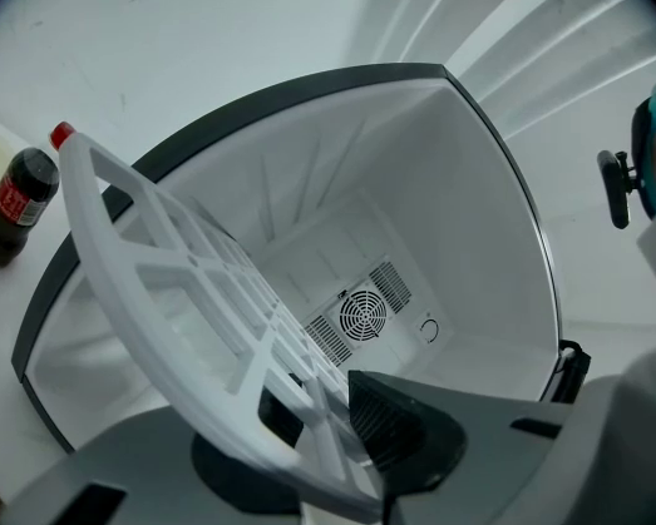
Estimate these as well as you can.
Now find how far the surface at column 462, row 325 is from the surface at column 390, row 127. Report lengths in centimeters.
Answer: Approx. 35 centimeters.
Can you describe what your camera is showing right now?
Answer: I'm looking down into an open white container with a dark rim and vents at the bottom, with a white plastic grid tilted across it and a bottle of dark drink off to the left.
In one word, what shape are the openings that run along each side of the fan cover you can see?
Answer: Slots
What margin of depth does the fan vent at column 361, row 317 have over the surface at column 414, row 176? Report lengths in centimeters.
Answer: Approx. 8 centimeters.
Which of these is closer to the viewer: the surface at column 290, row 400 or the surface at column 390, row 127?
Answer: The surface at column 290, row 400.
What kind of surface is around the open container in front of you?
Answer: It is surrounded by a plain, pale surface.
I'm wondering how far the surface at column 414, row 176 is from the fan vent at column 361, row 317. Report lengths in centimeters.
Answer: Approx. 22 centimeters.
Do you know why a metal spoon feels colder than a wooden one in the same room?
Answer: Metal conducts heat away from your hand faster than wood does.
